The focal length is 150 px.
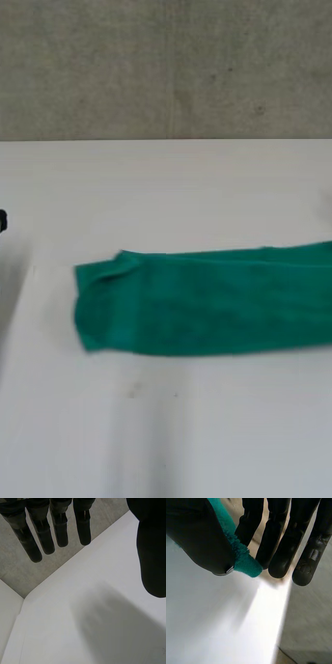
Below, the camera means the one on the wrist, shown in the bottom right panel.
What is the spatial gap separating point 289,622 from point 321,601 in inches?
11.39

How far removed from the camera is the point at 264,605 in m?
0.27

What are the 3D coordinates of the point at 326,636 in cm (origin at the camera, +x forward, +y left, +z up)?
(96.1, -51.6, -36.6)

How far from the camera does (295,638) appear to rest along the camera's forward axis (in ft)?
3.60

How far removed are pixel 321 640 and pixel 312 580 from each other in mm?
508

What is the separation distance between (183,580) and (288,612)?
2.875ft

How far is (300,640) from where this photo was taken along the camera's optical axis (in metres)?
1.09

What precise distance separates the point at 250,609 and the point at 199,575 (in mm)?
96

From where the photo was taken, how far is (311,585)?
780mm

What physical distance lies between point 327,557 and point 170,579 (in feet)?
2.22

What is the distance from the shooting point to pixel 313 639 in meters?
1.03

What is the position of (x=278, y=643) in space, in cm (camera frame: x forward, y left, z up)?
(121.7, -24.4, -51.6)

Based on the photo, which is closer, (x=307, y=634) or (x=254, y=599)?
(x=254, y=599)

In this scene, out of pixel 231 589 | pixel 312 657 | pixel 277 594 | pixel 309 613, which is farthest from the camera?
pixel 312 657

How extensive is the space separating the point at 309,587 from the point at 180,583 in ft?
2.42

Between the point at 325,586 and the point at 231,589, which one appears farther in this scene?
the point at 325,586

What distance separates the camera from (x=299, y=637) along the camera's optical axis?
3.508 ft

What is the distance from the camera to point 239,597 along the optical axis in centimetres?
23.3

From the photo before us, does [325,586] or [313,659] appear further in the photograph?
[313,659]

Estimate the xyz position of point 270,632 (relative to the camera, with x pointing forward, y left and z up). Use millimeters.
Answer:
(259, -38, -90)

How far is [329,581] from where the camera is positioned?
0.73 meters

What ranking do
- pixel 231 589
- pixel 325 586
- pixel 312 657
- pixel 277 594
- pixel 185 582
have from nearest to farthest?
pixel 185 582
pixel 231 589
pixel 277 594
pixel 325 586
pixel 312 657

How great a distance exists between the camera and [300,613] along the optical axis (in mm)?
930
